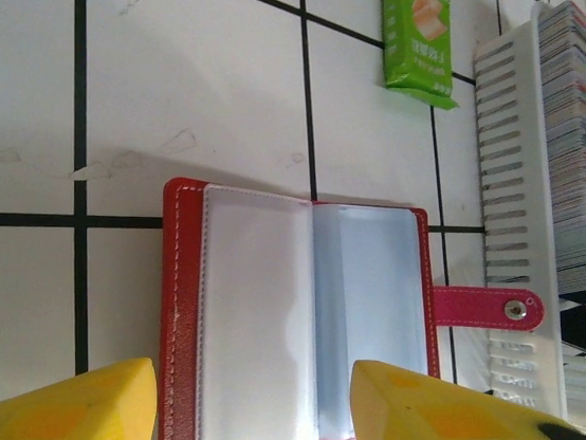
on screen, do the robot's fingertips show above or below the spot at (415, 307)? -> below
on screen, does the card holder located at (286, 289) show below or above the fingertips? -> above
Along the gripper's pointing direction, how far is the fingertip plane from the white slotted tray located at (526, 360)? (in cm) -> 10.6 cm
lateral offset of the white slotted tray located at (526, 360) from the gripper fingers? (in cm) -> 15.4 cm to the right
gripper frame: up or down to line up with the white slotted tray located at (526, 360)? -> down
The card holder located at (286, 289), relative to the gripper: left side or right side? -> right
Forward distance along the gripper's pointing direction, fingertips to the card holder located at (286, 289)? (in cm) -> 6.0 cm
